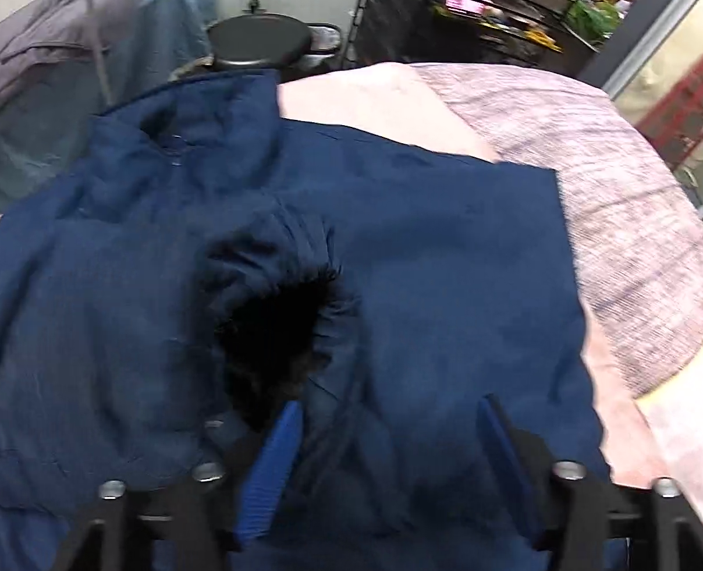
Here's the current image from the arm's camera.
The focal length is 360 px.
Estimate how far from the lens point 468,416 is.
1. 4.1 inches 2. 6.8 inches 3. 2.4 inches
2
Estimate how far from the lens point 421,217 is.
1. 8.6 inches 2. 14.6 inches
1
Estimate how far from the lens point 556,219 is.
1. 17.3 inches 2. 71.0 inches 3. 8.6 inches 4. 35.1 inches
3
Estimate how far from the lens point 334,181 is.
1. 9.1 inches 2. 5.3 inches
1
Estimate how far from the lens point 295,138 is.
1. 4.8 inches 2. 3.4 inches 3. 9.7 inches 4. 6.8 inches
3
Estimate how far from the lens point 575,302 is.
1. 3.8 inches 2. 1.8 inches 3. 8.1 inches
3
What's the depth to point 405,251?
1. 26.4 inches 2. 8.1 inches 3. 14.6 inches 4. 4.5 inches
2
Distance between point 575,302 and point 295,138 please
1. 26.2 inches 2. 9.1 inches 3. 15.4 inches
2
